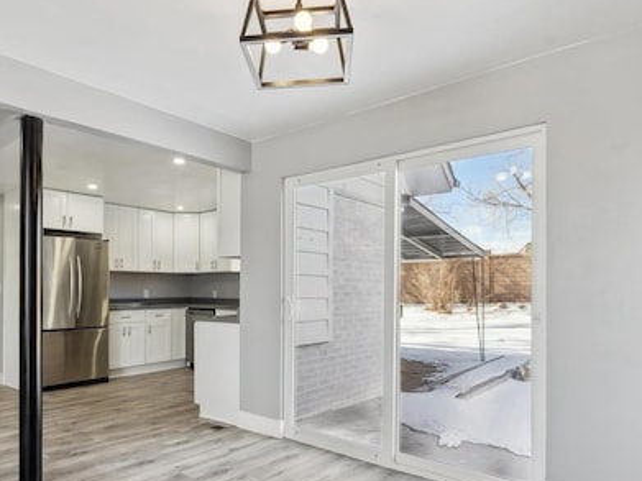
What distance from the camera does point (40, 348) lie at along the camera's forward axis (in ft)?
9.29

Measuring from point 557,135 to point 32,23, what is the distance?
8.94 ft

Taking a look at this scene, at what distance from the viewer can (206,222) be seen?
767cm

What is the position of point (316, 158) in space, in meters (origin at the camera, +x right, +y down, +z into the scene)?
(-0.05, -0.63, 3.87)

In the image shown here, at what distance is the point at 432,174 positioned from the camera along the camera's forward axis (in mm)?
3351

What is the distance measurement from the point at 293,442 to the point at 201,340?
1.36 metres

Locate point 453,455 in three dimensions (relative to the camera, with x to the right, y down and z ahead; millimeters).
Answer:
(830, 1368, 3179)

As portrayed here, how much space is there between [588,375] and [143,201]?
577 centimetres

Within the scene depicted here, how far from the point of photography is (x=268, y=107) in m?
3.52

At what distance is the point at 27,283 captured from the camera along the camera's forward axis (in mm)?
2772

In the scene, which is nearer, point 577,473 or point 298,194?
point 577,473

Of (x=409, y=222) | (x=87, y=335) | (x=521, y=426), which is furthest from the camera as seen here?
(x=87, y=335)

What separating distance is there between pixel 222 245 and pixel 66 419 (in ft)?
7.06

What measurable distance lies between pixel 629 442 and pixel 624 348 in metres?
0.44

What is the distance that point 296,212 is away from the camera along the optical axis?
159 inches

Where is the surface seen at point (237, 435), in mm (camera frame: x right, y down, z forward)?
(-692, 1600, 3941)

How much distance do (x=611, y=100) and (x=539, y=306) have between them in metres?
1.09

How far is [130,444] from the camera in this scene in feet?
11.9

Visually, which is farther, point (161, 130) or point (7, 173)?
point (7, 173)

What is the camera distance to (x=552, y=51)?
2808 mm

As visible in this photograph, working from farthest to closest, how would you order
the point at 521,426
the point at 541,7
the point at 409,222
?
the point at 409,222
the point at 521,426
the point at 541,7

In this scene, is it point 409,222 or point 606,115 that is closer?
point 606,115

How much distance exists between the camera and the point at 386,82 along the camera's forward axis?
3141mm
